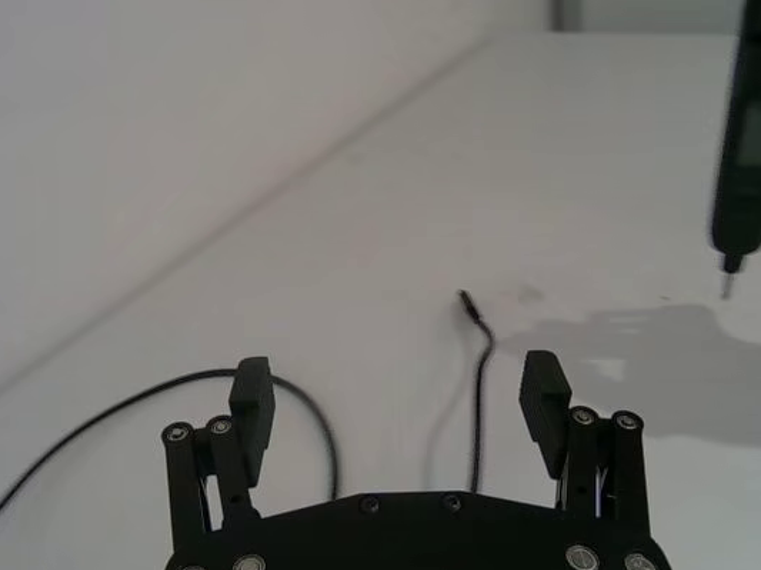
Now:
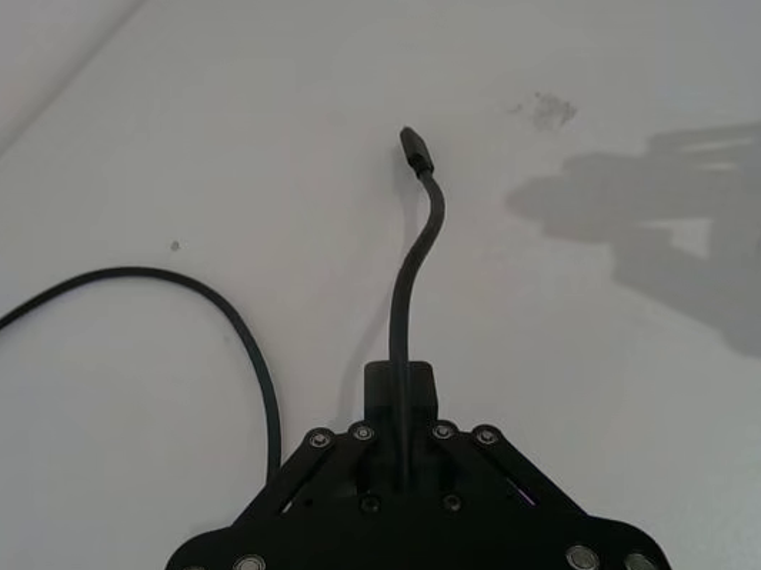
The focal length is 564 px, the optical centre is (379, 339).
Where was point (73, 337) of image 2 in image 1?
hidden
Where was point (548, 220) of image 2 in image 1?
hidden
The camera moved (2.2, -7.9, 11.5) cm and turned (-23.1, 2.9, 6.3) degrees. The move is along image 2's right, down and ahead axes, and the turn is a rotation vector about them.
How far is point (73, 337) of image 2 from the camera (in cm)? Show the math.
Match in image 1: hidden, so can't triangulate
Depth by eye ≈ 30.4 cm
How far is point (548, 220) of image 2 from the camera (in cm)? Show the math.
Match in image 1: hidden, so can't triangulate
Depth by eye ≈ 27.5 cm
